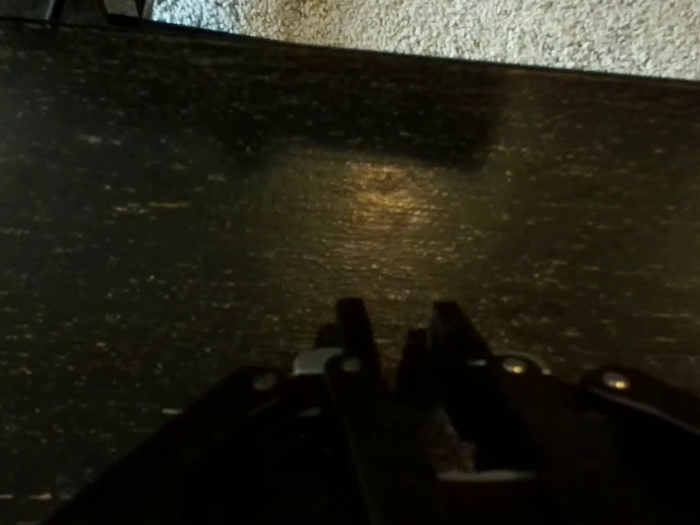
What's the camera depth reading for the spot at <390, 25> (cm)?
72

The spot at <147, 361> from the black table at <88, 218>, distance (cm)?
5

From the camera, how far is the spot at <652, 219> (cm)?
20

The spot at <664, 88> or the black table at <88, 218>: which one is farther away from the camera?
spot at <664, 88>

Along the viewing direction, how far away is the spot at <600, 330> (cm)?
19

